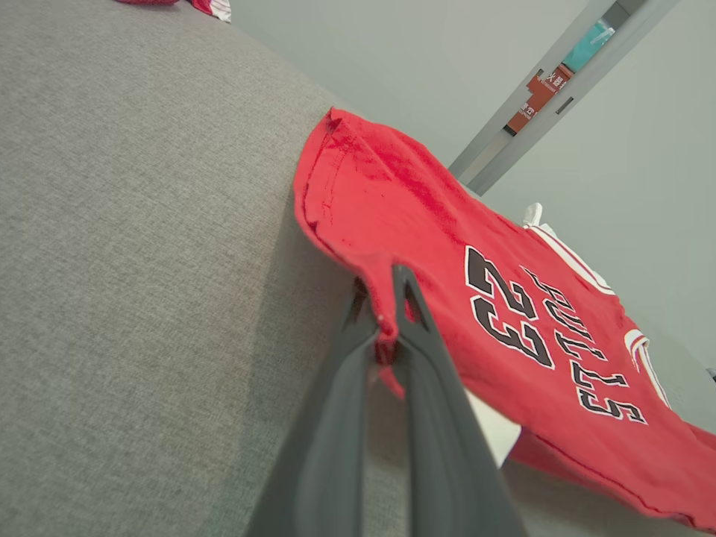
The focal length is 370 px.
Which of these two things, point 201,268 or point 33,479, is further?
point 201,268

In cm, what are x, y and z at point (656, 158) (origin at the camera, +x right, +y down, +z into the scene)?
(55.9, -20.6, 63.5)

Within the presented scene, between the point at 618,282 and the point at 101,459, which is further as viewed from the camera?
the point at 618,282

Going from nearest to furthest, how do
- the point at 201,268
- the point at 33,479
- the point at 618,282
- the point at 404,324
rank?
1. the point at 404,324
2. the point at 33,479
3. the point at 201,268
4. the point at 618,282

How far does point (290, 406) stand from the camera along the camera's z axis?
0.165m

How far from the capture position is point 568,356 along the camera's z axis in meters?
0.288

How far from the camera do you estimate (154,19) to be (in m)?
0.294

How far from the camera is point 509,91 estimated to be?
2.034ft

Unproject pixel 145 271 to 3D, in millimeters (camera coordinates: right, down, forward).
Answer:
(-95, 1, 166)

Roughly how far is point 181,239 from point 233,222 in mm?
30

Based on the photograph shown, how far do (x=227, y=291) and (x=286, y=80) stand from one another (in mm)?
262

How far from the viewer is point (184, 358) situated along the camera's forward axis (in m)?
0.155

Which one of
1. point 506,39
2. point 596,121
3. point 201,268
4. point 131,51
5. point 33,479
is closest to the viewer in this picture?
point 33,479

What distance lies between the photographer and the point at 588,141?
2.104 feet

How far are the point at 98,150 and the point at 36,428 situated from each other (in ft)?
0.443

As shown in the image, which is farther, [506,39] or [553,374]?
[506,39]

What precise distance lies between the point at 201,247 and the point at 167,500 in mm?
109

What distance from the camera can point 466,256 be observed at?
0.300 meters

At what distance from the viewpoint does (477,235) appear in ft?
1.106

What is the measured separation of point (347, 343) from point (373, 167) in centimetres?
24.8

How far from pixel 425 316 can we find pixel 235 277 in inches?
4.94

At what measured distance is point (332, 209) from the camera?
0.773 ft

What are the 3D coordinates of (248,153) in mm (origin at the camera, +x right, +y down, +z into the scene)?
(-73, -78, 244)
